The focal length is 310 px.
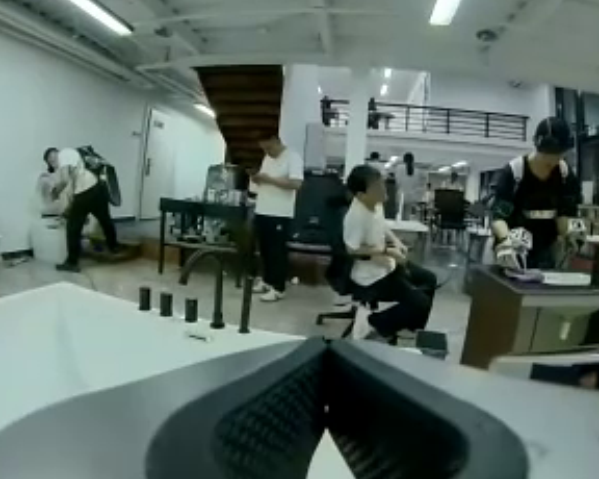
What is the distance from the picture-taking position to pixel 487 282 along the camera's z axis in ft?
4.499

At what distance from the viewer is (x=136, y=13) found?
9.236 ft

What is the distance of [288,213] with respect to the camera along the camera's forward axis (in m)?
3.013

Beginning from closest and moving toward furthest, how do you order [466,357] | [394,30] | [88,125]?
1. [466,357]
2. [394,30]
3. [88,125]

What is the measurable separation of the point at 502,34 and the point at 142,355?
4.165 meters

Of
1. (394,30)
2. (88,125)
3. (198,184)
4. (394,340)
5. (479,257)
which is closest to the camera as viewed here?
(394,340)

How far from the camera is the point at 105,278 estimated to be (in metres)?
3.210

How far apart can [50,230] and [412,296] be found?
396.6 cm

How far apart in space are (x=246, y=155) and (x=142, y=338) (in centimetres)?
499.9

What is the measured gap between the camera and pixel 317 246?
399.1 centimetres

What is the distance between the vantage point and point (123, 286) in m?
3.055

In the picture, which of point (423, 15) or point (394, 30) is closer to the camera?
point (423, 15)

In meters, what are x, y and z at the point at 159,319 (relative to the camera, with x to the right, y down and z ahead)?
(-0.519, 0.306, 1.134)

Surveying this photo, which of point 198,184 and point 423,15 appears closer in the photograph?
point 423,15

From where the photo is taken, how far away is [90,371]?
1196mm

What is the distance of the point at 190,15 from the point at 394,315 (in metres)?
3.307

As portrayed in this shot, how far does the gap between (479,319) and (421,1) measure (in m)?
2.813

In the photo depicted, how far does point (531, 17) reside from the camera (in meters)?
1.935

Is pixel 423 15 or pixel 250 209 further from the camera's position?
pixel 250 209

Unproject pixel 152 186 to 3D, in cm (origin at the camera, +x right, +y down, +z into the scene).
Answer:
(-277.7, -93.8, 561.9)

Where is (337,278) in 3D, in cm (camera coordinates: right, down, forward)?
(28.7, 29.5, 237.6)

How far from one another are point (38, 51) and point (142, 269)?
3006 millimetres

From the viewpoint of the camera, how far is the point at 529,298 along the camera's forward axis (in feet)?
3.454
